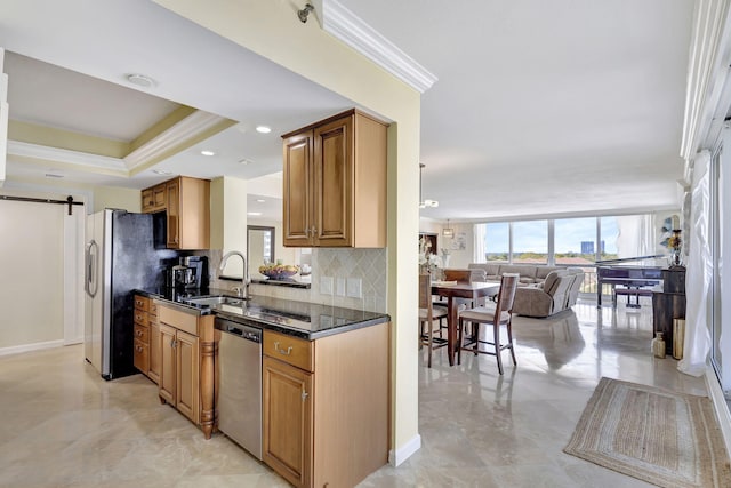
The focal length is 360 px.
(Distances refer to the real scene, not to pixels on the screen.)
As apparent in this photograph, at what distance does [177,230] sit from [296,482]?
2.87 m

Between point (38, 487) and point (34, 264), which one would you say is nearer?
point (38, 487)

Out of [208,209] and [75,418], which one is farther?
[208,209]

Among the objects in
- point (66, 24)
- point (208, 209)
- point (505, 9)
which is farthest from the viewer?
point (208, 209)

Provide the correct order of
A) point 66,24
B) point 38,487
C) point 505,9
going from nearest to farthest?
point 66,24, point 505,9, point 38,487

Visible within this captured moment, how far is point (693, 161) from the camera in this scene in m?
3.85

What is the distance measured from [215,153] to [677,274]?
17.5 ft

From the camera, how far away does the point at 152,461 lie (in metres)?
2.21

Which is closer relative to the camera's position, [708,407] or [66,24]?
[66,24]

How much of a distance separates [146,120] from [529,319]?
21.6 ft

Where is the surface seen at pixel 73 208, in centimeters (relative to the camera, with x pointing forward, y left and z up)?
(473, 382, 46)

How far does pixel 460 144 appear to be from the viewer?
12.6 feet

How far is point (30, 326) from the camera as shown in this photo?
449 cm

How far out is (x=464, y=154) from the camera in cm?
426

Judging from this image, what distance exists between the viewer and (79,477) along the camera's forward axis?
81.7 inches

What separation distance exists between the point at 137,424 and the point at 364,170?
8.20 ft

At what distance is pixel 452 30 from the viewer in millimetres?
1852

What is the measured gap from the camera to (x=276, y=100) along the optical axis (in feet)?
6.20

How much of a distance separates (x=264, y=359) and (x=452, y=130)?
260cm

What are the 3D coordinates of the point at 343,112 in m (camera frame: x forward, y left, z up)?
(2.04, 0.13, 0.74)

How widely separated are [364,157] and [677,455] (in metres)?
2.68

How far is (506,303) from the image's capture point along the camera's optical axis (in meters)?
3.99

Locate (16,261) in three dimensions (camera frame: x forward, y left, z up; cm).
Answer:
(440, 424, -21)
